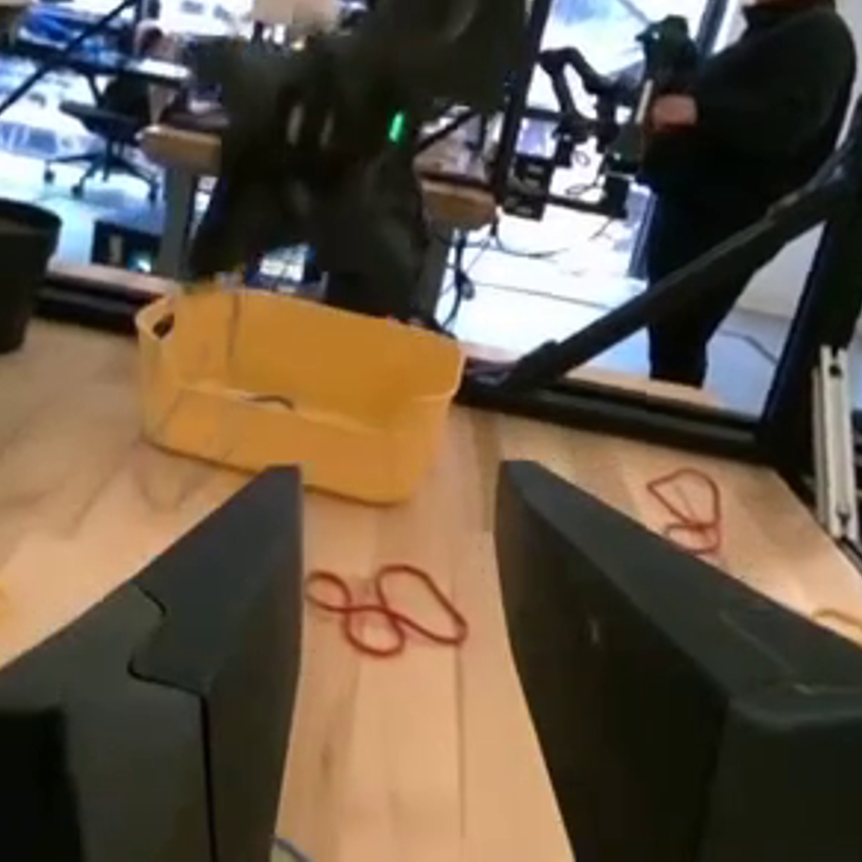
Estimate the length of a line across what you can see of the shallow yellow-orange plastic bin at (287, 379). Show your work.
Real size ≈ 19.0 cm
Edges: (141, 350), (444, 429)
Apparent size = sqrt((444 - 141)^2 + (429 - 350)^2) = 313 px
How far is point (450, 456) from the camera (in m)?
0.687
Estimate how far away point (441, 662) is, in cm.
45.2
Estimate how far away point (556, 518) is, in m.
0.089
